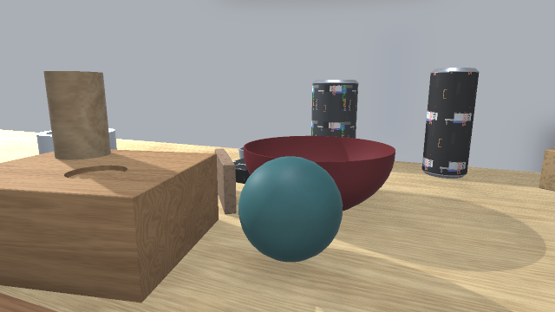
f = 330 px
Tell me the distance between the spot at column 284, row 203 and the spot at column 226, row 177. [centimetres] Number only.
11
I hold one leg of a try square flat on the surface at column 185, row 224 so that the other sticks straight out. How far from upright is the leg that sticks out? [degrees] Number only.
90
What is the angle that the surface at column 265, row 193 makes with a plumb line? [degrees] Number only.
30
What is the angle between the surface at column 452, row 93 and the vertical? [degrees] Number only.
0
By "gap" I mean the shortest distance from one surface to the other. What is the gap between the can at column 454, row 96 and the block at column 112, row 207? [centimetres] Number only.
28
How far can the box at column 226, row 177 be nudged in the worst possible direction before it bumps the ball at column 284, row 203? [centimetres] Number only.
5
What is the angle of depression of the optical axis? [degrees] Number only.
11
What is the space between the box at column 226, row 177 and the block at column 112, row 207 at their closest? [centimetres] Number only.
1
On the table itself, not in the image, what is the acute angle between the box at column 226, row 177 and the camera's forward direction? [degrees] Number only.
16
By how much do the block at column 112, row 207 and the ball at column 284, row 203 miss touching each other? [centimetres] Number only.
4
